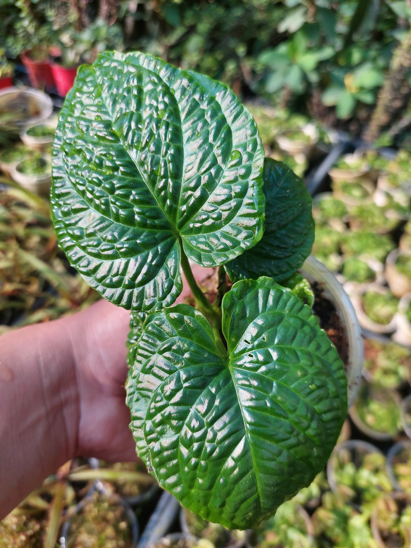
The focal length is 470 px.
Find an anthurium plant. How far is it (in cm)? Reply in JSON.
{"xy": [232, 348], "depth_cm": 22.0}
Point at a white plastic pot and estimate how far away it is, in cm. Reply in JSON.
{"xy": [330, 294], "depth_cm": 31.2}
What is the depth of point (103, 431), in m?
0.368
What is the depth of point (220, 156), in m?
0.215
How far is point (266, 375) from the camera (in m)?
0.207
